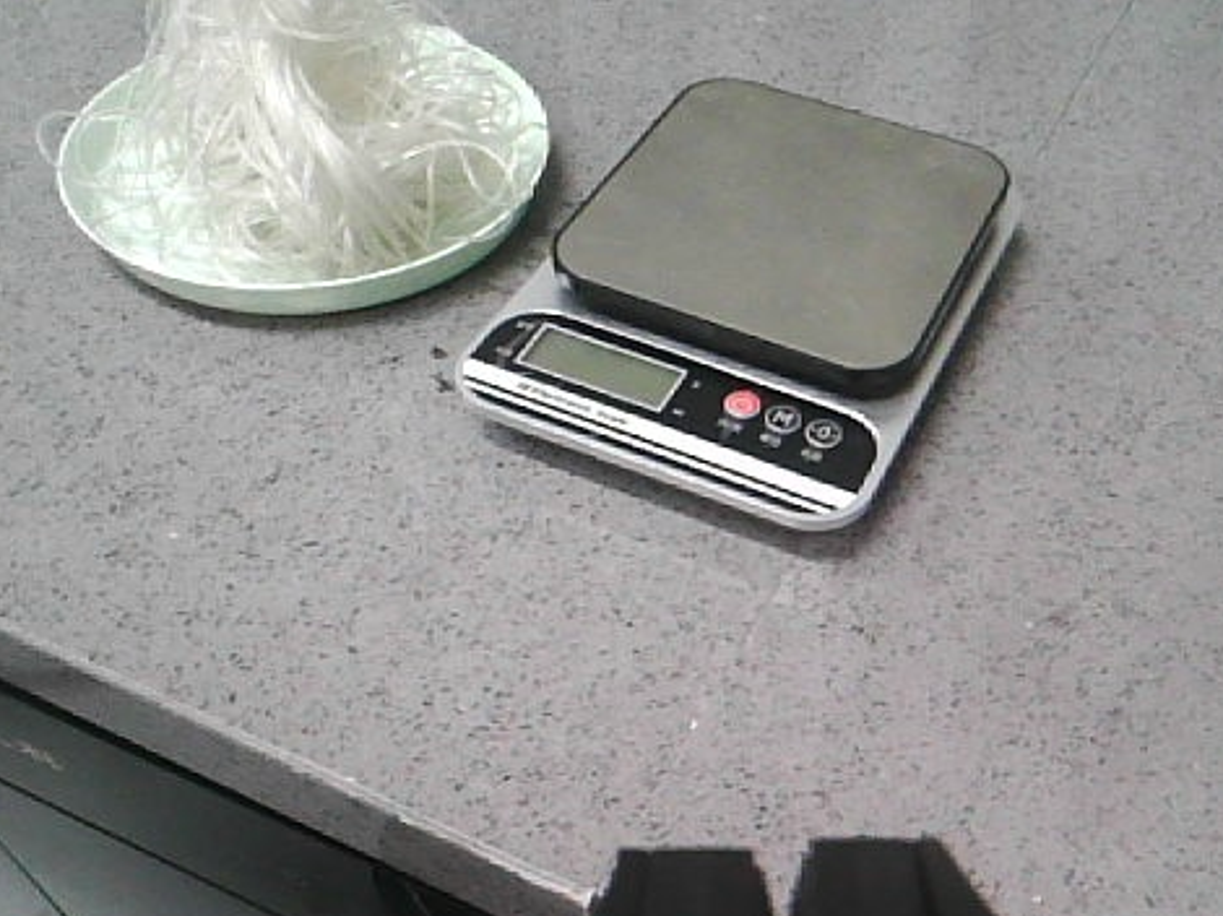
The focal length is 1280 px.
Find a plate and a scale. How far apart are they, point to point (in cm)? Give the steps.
Plate: at (191, 271), depth ≈ 45.6 cm
Scale: at (740, 323), depth ≈ 42.7 cm
Gap across the image ≈ 19.6 cm
Depth gap = 45.6 - 42.7 = 2.9 cm
Total distance = sqrt(gap across the image^2 + depth gap^2) = sqrt(19.6^2 + 2.9^2) = 19.8 cm
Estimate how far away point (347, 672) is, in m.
0.374
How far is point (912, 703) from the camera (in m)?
0.377
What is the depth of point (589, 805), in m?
0.351
